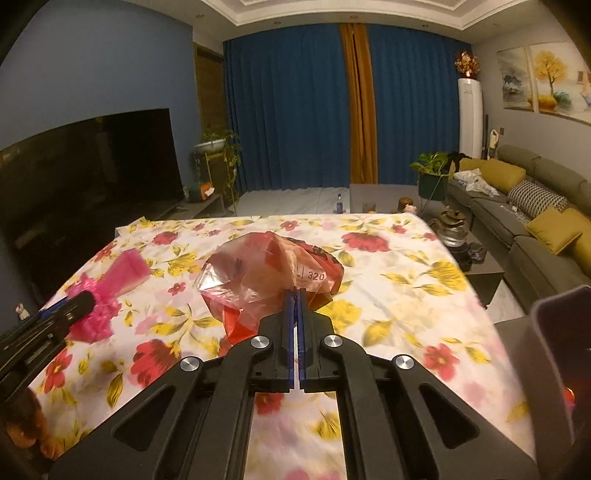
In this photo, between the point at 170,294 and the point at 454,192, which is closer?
the point at 170,294

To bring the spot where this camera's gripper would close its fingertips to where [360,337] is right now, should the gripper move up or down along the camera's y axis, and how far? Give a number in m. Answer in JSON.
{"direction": "down", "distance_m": 0.060}

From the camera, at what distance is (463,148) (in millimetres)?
2248

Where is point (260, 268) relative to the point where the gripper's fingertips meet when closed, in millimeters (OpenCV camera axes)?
(-21, -21, 5)

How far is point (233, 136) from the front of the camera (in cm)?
203.4

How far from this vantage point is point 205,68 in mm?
2084

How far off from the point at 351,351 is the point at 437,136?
3384 millimetres

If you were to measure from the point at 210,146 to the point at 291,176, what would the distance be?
140.4 centimetres

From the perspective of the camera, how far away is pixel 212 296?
0.137 m

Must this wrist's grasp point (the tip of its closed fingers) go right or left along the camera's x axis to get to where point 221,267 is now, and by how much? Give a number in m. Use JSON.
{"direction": "left", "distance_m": 0.050}

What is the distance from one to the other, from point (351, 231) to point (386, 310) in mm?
200

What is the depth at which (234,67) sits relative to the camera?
242.7 centimetres

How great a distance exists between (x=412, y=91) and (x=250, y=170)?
2.529 m

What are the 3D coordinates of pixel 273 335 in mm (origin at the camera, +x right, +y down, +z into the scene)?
(-8, 37, 86)

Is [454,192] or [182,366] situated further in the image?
[454,192]

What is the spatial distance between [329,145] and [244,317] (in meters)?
3.020

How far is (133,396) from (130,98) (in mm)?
1833

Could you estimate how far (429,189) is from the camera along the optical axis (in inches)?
41.47

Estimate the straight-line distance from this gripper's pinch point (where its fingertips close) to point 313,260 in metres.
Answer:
0.029

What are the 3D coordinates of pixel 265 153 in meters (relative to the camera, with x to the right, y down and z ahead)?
(-0.392, -1.217, 2.974)

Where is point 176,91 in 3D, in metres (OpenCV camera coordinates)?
(-1.131, -1.442, 1.623)

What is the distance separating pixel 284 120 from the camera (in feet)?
8.939

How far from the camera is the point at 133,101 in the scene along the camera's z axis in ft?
3.704

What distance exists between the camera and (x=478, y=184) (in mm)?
1564

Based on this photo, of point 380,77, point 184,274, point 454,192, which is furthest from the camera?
point 380,77

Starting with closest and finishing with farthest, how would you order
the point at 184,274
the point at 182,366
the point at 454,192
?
the point at 182,366 → the point at 184,274 → the point at 454,192

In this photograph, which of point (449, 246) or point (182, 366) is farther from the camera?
point (449, 246)
